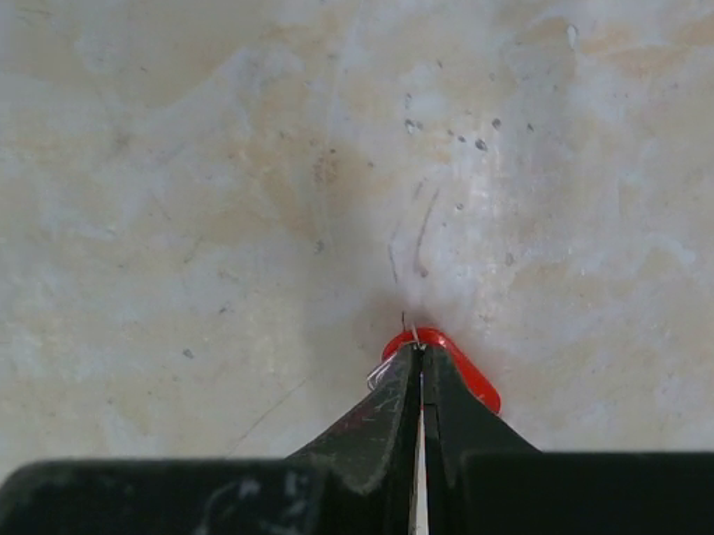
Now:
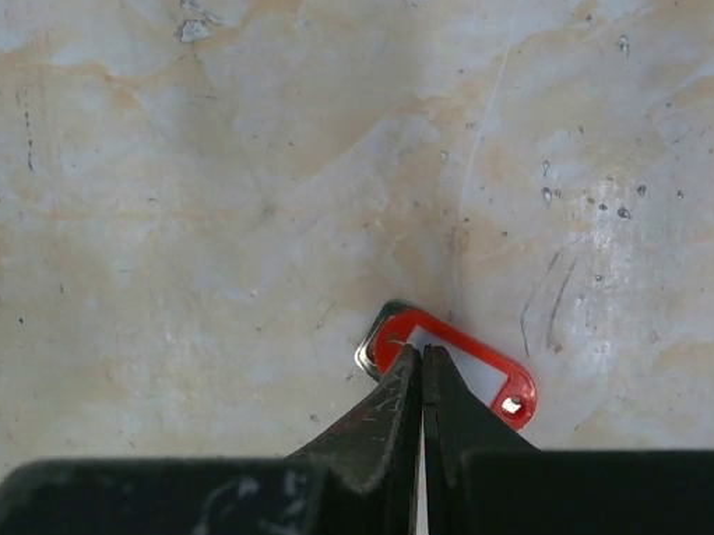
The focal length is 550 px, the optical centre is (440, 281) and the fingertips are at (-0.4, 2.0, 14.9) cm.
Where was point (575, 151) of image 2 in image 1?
[435, 85]
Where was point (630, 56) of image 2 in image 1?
out of view
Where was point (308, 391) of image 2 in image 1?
[180, 328]
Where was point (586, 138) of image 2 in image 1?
[444, 73]
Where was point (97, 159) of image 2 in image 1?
out of view
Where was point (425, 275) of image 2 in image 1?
[294, 207]
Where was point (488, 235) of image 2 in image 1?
[354, 166]
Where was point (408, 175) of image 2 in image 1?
[272, 105]
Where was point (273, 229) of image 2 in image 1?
[129, 161]
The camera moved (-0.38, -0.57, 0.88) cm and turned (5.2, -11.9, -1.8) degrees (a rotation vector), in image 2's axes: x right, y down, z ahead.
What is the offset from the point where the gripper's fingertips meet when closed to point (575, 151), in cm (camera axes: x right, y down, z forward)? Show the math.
Match in image 1: (435, 85)
Lens distortion: small, but there's too little parallax to triangulate reliably
Estimated depth ≈ 14.3 cm
Right of the camera = (x - centre x) · depth / focal length = (575 - 440) · 14.3 / 550 = 3.5 cm
Down from the camera = (y - centre y) · depth / focal length = (151 - 281) · 14.3 / 550 = -3.4 cm
From the fingertips = (right, down, depth) - fingertips = (3.5, -3.4, 14.3) - (-0.4, 2.0, 14.9) = (3.9, -5.4, -0.6) cm
Would the fingertips close on that exact spot? no
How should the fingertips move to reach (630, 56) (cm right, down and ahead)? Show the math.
Match in image 1: out of view, so can't triangulate
Estimated depth ≈ 13.8 cm
Right of the camera = (x - centre x) · depth / focal length = (630 - 440) · 13.8 / 550 = 4.8 cm
Down from the camera = (y - centre y) · depth / focal length = (56 - 281) · 13.8 / 550 = -5.6 cm
From the fingertips = (right, down, depth) - fingertips = (4.8, -5.6, 13.8) - (-0.4, 2.0, 14.9) = (5.2, -7.6, -1.1) cm
Would the fingertips close on that exact spot? no
